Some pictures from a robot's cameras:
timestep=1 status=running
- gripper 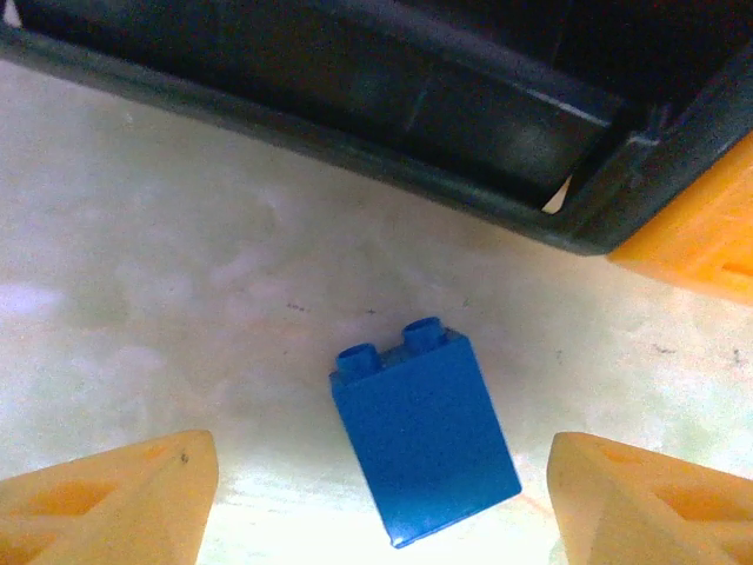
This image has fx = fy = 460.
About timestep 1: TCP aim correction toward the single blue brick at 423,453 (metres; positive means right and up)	[+0.009, -0.008]
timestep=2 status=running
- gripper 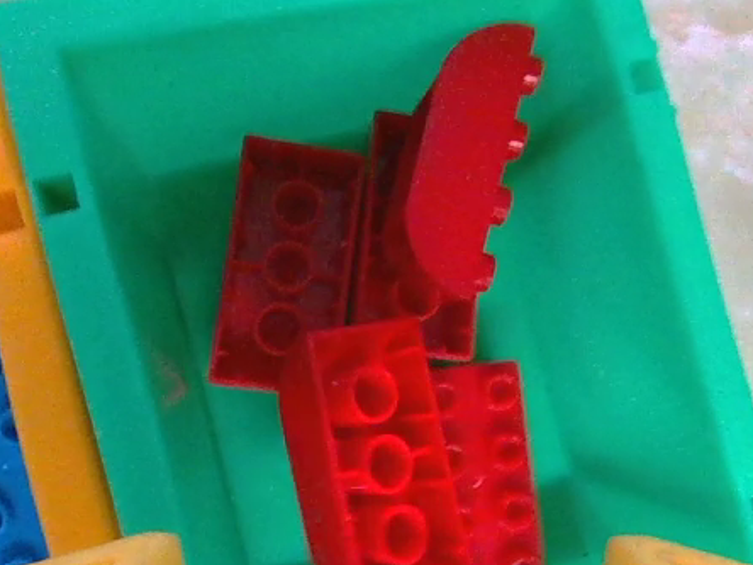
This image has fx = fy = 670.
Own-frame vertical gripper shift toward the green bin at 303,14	up
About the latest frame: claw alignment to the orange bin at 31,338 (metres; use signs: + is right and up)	[-0.061, +0.015]
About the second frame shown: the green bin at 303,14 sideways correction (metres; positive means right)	-0.018
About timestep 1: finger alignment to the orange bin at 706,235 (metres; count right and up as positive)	[+0.054, +0.042]
